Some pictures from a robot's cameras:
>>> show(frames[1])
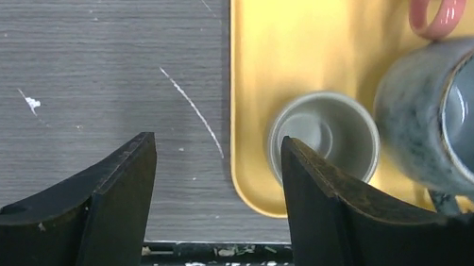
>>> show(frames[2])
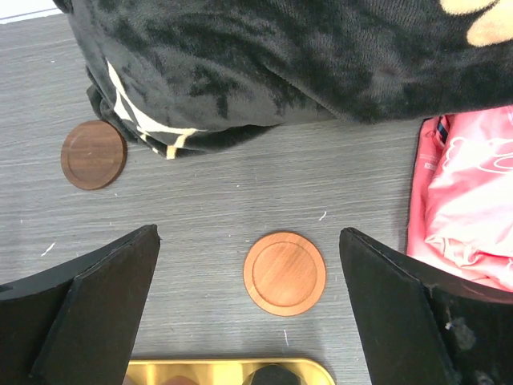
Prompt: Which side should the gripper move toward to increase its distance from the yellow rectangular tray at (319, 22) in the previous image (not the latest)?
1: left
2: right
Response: 1: left

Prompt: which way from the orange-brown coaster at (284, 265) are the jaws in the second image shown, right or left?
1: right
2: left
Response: 2: left

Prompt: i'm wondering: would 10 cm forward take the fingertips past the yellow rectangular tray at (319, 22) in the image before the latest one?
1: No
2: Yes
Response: 1: No

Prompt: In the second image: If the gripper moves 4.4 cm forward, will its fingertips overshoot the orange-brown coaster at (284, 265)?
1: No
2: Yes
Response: 1: No

